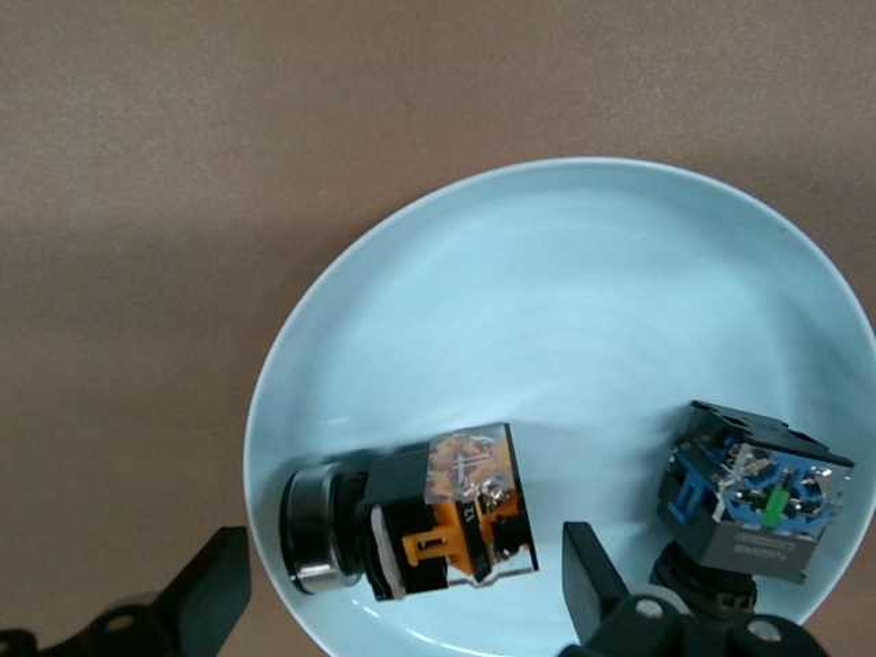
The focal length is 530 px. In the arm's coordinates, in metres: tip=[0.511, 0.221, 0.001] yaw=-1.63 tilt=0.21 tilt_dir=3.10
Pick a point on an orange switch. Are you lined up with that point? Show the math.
Orange switch: pixel (418, 527)
Spot straight below the gripper: (409, 535)
Gap right in the picture ≈ 0.004 m
Gap up in the picture ≈ 0.019 m
Picture right, in the arm's axes = (cos(yaw), sin(yaw)) = (cos(-1.63), sin(-1.63)) = (-0.059, -0.998)
Picture up, in the arm's axes = (-sin(yaw), cos(yaw)) = (0.998, -0.059)
Move = gap right × picture right + gap up × picture up = 0.004 × (-0.059, -0.998) + 0.019 × (0.998, -0.059) = (0.019, -0.005) m
Target = tip + move = (0.511, 0.221) + (0.019, -0.005) = (0.530, 0.216) m
Length of the move = √(0.019² + (-0.005)²) = 0.01965 m
Lined up (within 0.02 m)? 0.01965 < 0.02, so yes
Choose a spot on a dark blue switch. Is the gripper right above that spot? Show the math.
Dark blue switch: pixel (757, 497)
Spot straight below the gripper: (409, 535)
Gap right in the picture ≈ 0.097 m
Gap up in the picture ≈ 0.022 m
Picture right, in the arm's axes = (cos(yaw), sin(yaw)) = (cos(-1.63), sin(-1.63)) = (-0.059, -0.998)
Picture up, in the arm's axes = (-sin(yaw), cos(yaw)) = (0.998, -0.059)
Move = gap right × picture right + gap up × picture up = 0.097 × (-0.059, -0.998) + 0.022 × (0.998, -0.059) = (0.016, -0.098) m
Target = tip + move = (0.511, 0.221) + (0.016, -0.098) = (0.527, 0.123) m
Length of the move = √(0.016² + (-0.098)²) = 0.099 m
Lined up (within 0.02 m)? 0.099 ≥ 0.02, so no
